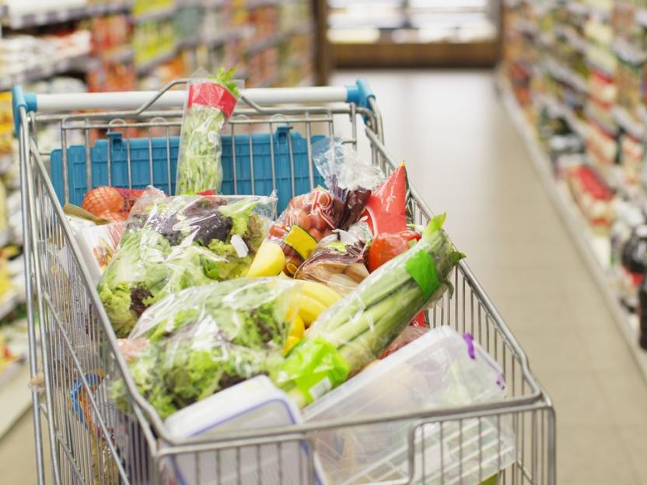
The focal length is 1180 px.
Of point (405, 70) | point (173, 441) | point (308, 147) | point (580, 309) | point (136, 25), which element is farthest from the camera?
point (405, 70)

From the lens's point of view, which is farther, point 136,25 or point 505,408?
point 136,25

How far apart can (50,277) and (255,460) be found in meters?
0.70

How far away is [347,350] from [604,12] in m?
5.80

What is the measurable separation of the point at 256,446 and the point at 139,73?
6.26 meters

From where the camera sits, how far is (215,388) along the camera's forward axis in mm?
1538

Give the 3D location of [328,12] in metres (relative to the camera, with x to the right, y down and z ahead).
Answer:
(0.07, -3.23, 16.58)

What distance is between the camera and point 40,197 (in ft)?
6.78

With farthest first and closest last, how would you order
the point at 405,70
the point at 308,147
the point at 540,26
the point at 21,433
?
1. the point at 405,70
2. the point at 540,26
3. the point at 21,433
4. the point at 308,147

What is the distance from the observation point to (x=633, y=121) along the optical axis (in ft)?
18.8

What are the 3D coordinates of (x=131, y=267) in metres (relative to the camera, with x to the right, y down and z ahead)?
(-0.29, 0.04, 1.81)

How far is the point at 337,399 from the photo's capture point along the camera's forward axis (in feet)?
5.14

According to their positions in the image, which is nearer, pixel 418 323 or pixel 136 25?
pixel 418 323

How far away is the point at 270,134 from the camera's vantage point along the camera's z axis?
2.41 metres

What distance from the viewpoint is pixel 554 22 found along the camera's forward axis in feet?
31.9

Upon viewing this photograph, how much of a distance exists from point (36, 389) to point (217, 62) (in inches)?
316

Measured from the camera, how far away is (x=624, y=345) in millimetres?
5141

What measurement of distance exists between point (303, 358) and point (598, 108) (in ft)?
20.0

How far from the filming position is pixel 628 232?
545 cm

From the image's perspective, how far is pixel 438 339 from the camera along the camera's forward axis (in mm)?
1579

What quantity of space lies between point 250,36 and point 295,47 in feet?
8.43

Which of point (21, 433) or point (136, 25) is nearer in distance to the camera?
point (21, 433)

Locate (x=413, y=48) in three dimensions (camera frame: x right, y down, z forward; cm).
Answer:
(139, -300, 1825)
